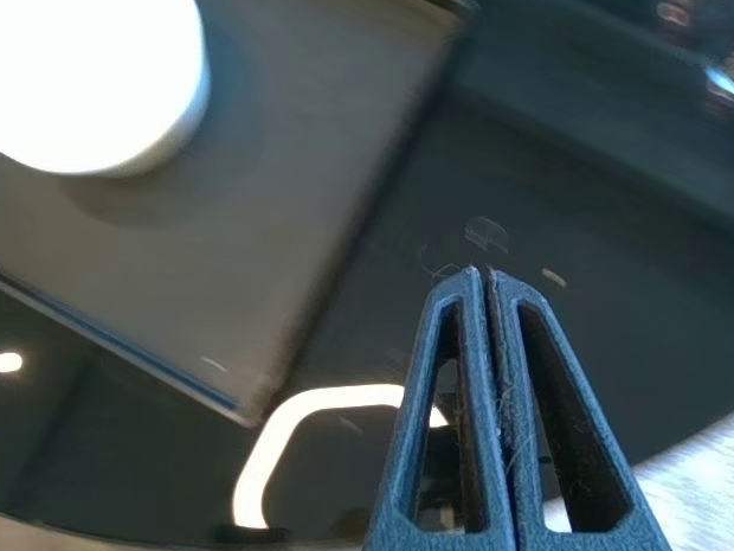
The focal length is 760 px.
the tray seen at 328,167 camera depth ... 16.0 inches.
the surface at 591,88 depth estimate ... 15.9 inches.
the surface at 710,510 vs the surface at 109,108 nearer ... The surface at 109,108.
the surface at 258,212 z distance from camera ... 16.0 inches.
